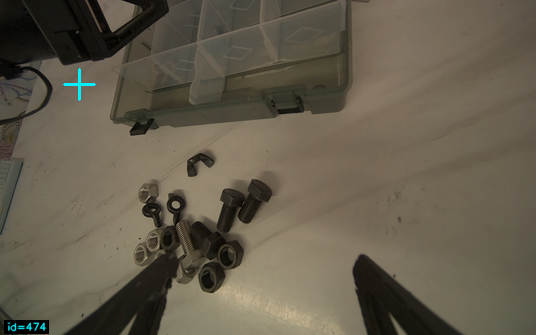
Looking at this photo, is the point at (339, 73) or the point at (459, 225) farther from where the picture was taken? point at (339, 73)
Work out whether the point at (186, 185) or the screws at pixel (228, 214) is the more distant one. point at (186, 185)
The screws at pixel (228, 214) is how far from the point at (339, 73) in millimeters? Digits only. 176
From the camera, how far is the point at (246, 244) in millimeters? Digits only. 198
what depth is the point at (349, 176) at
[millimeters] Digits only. 173
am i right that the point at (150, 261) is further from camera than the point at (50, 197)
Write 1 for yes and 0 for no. 0
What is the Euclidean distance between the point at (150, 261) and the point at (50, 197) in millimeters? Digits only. 316
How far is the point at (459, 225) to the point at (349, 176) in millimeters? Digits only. 80
